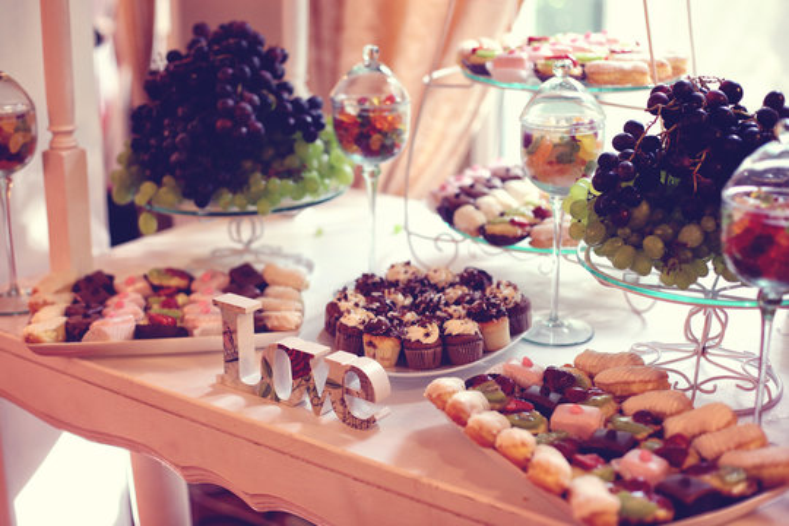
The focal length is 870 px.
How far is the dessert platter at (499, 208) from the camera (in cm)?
165.8
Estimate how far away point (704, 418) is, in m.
1.052
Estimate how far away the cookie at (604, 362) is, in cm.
121.6
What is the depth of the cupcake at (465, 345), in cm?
129.4
